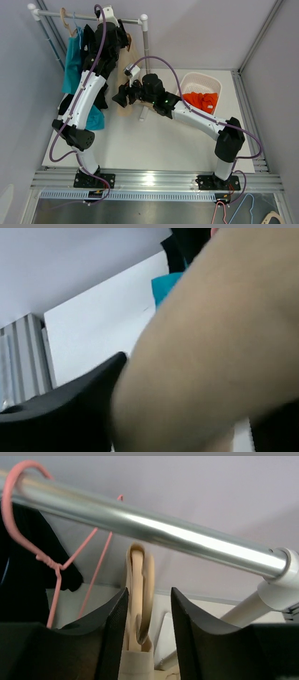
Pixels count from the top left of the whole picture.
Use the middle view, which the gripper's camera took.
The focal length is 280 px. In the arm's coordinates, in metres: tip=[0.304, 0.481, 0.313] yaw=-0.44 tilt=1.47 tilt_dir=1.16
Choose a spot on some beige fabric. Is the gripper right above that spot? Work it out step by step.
Beige fabric: pixel (276, 294)
Going straight down, the gripper lands at: (232, 445)
Offset right in the image ≈ 0.044 m
Offset up in the image ≈ -0.016 m (as if seen from straight overhead; perspective puts the point's pixel above the landing spot)
Image right, in the arm's axes = (cos(yaw), sin(yaw)) = (cos(-0.44), sin(-0.44)) = (0.905, -0.426)
Image up, in the arm's axes = (-sin(yaw), cos(yaw)) = (0.426, 0.905)
Move = offset right · image right + offset up · image up = 0.044 · (0.905, -0.426) + (-0.016) · (0.426, 0.905) = (0.033, -0.033) m
New position = tip + move = (0.304, 0.481) + (0.033, -0.033) = (0.337, 0.448) m
Distance to move = √(0.033² + (-0.033)²) = 0.047 m
Lined up (within 0.02 m)? 0.047 ≥ 0.02, so no
